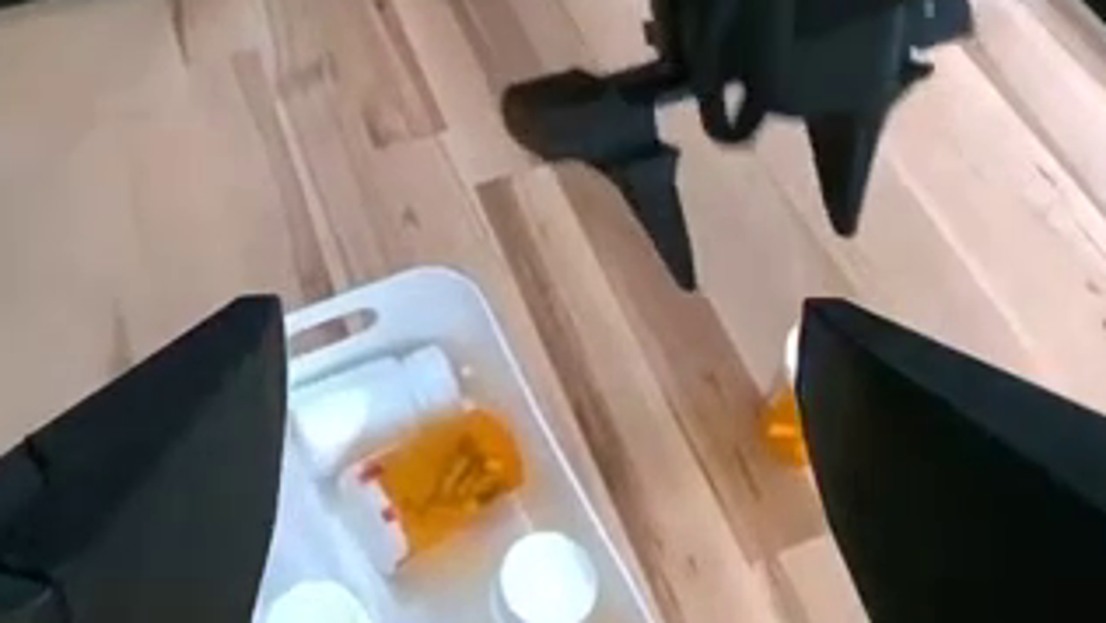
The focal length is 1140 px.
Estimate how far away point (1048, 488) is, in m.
0.069
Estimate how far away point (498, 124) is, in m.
0.647
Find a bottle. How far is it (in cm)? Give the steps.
Position in the image: (425, 488)
Opposite edges: (355, 530), (512, 436)
Size in the image = sqrt((512 - 355)**2 + (530 - 436)**2) = 183 px
Real size ~ 8.0 cm
Distance = focal length * real size / size in the image = 1140 * 8.0 / 183 = 49.8 cm
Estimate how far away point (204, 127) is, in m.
0.646
